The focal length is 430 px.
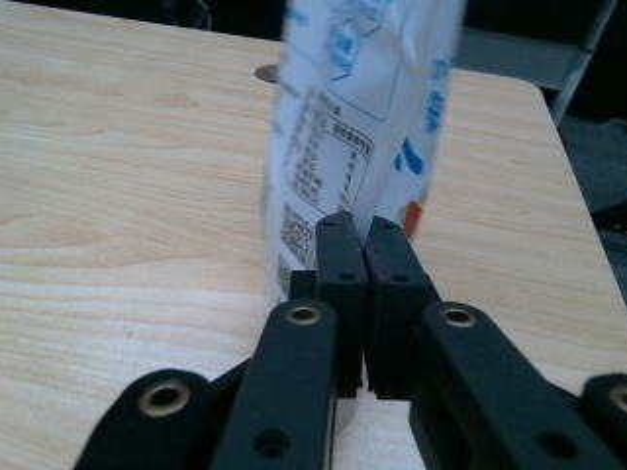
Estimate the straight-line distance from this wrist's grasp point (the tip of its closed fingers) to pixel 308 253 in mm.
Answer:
23

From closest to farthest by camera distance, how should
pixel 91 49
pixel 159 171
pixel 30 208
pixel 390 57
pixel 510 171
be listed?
1. pixel 390 57
2. pixel 30 208
3. pixel 159 171
4. pixel 510 171
5. pixel 91 49

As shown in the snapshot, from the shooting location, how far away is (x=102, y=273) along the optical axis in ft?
0.691

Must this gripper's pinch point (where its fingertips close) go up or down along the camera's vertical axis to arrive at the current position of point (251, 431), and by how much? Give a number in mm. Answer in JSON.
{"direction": "down", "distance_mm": 16}

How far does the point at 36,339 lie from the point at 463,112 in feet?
1.130

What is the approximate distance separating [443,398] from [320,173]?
7.2cm

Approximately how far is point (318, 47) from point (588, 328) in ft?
0.611

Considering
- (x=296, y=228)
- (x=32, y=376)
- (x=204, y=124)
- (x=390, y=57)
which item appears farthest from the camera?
(x=204, y=124)

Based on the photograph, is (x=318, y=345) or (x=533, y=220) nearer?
(x=318, y=345)

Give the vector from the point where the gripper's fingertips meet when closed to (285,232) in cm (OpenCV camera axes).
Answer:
(-1.9, -0.7, 2.7)

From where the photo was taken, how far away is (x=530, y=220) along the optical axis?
0.261 meters

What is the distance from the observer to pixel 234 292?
20.6 centimetres

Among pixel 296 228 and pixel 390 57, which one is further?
pixel 296 228

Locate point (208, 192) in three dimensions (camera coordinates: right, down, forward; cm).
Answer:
(-6.4, -2.6, 26.3)

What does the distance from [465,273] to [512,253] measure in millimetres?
36

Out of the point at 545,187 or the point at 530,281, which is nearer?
the point at 530,281

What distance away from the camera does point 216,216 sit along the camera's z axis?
0.810ft

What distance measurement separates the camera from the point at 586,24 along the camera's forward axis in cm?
128.6

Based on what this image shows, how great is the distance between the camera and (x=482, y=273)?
8.90 inches

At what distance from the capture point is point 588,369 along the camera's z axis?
18.6 centimetres

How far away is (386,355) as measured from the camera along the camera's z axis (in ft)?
0.259

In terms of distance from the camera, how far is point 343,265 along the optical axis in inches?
3.35

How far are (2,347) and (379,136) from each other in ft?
0.585

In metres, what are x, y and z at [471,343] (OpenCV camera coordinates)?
(0.024, 0.016, 0.064)

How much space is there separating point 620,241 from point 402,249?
1.441 meters

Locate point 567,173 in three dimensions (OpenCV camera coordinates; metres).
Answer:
(0.184, -0.045, 0.305)

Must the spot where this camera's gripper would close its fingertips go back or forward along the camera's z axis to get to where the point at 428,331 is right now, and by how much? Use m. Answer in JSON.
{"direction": "back", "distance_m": 0.044}
